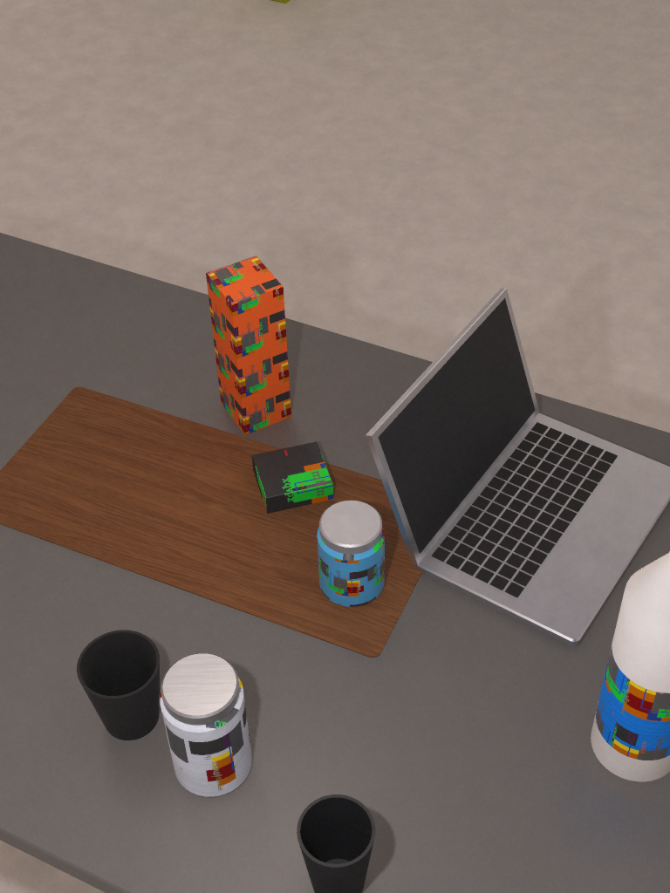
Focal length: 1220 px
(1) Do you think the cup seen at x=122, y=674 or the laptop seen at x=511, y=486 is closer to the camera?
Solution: the cup
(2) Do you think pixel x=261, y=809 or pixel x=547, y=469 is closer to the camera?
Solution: pixel x=261, y=809
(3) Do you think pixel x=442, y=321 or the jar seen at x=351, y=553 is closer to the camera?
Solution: the jar seen at x=351, y=553
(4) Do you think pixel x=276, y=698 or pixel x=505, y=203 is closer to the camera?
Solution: pixel x=276, y=698
